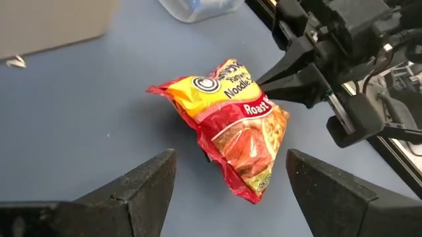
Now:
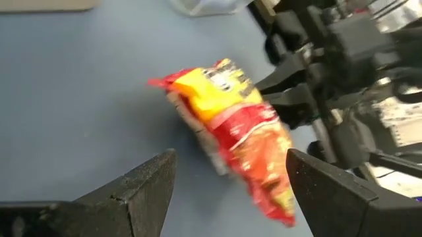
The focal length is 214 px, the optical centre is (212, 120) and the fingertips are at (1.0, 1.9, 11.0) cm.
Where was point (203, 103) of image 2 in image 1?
[190, 104]
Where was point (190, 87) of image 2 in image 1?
[181, 92]
